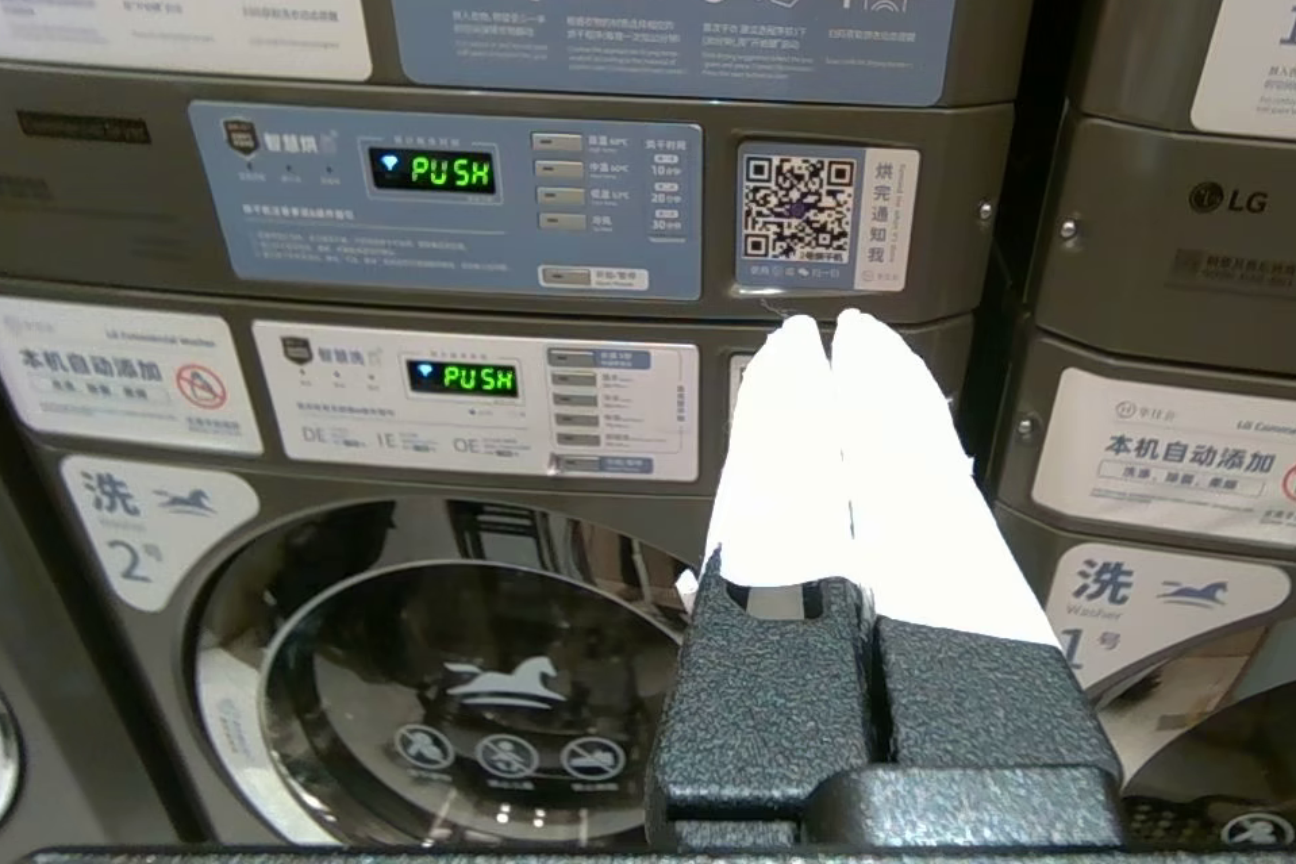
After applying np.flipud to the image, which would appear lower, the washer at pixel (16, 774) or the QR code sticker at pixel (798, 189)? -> The QR code sticker.
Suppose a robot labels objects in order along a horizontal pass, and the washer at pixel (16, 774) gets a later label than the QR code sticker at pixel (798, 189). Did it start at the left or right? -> Right.
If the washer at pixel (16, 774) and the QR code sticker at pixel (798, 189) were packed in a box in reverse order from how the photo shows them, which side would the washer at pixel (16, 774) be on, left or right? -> Right.
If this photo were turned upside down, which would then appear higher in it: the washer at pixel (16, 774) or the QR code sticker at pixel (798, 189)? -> The washer.
